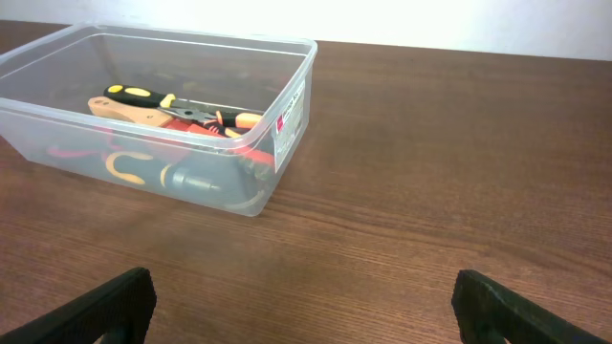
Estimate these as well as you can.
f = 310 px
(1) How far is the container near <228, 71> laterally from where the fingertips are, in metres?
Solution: left: 0.096 metres
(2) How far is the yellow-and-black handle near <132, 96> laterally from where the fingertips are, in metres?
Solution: left: 0.228 metres
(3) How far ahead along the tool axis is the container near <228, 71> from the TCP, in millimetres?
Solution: approximately 329 millimetres
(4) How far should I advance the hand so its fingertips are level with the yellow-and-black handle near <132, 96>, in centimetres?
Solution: approximately 33.8 centimetres
